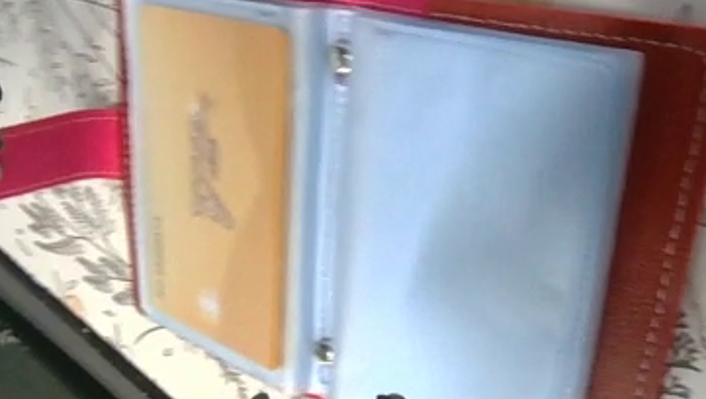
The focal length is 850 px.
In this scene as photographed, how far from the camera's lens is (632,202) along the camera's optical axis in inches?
6.03

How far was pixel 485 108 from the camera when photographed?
0.16m

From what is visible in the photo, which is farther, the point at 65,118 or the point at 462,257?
the point at 65,118

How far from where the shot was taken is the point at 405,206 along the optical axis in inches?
7.07

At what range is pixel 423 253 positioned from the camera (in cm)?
18.0

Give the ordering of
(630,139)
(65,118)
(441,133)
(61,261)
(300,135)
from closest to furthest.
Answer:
(630,139), (441,133), (300,135), (65,118), (61,261)

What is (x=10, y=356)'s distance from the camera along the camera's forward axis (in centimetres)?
33.1

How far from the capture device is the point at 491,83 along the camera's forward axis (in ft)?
0.54

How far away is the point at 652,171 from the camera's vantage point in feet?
0.49

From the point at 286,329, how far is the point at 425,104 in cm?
7.1

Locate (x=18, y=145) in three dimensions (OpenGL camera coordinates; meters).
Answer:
(-0.091, 0.014, -0.232)

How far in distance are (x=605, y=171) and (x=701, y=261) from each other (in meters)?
0.02

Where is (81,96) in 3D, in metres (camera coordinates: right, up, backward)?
(-0.082, 0.031, -0.259)

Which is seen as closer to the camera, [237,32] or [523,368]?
[523,368]

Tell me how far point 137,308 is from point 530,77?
0.520ft

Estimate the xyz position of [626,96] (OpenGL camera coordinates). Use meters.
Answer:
(0.047, 0.017, -0.149)

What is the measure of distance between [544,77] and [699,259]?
0.04 m

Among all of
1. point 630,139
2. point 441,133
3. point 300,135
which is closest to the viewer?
point 630,139

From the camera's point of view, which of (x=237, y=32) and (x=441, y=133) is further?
(x=237, y=32)

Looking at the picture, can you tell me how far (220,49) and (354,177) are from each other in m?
0.05

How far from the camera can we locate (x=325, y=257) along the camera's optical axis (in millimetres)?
197

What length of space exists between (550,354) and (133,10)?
0.441 feet

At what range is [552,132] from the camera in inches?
6.18
